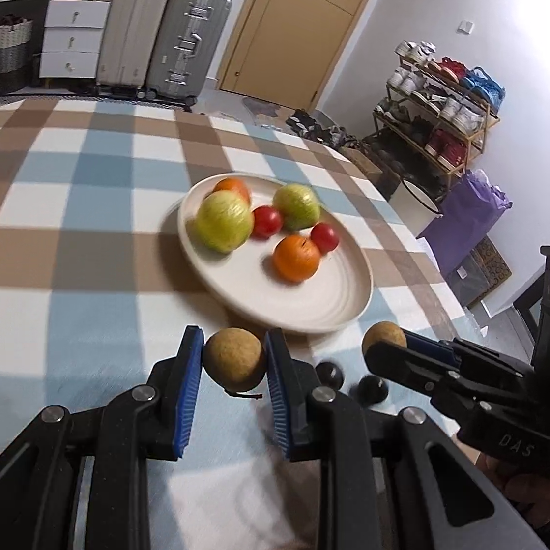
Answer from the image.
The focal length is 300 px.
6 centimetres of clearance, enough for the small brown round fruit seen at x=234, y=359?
yes
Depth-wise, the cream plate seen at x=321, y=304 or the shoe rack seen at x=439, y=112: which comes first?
the cream plate
